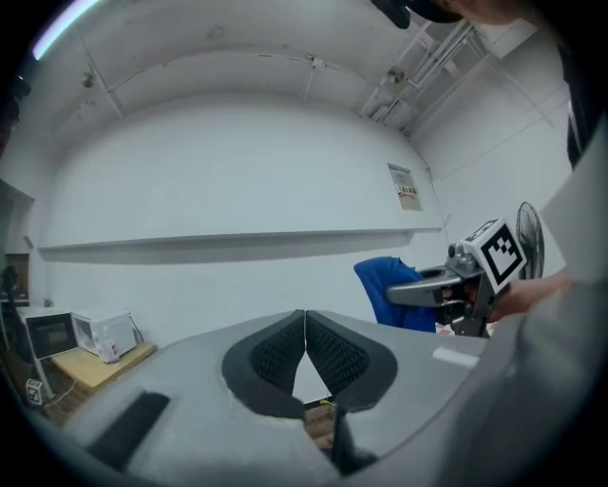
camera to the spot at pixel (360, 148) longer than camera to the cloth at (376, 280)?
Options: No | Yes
Yes
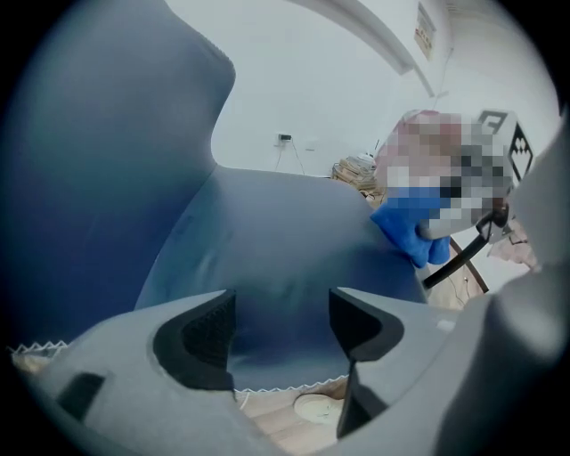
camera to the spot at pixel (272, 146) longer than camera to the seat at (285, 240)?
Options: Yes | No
Yes
